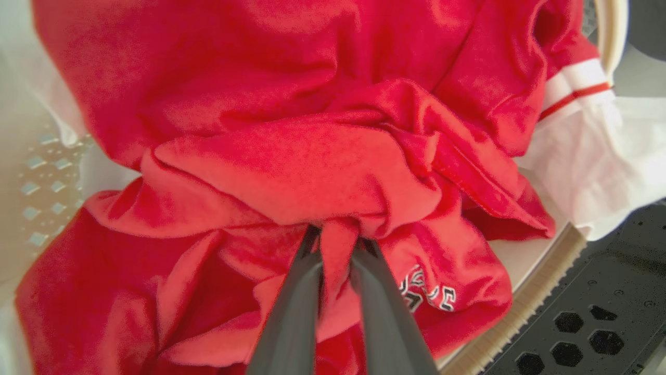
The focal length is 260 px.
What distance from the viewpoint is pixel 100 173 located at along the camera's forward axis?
0.155 m

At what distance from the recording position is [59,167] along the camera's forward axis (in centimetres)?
13.9
